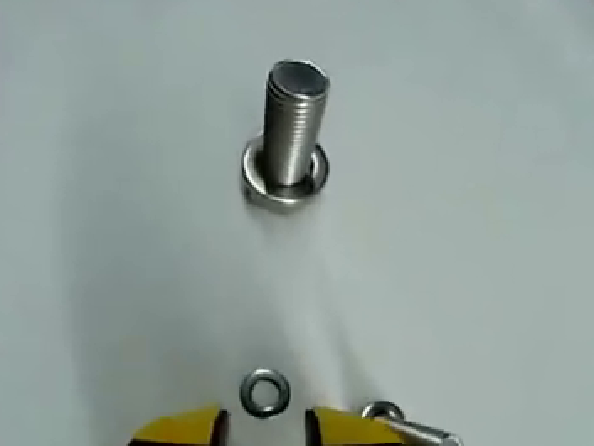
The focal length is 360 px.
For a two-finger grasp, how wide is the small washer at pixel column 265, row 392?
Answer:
0.019 m
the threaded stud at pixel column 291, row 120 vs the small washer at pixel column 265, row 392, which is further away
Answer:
The small washer
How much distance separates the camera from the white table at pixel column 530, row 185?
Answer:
0.163 m
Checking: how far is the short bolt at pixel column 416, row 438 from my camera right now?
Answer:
0.082 m
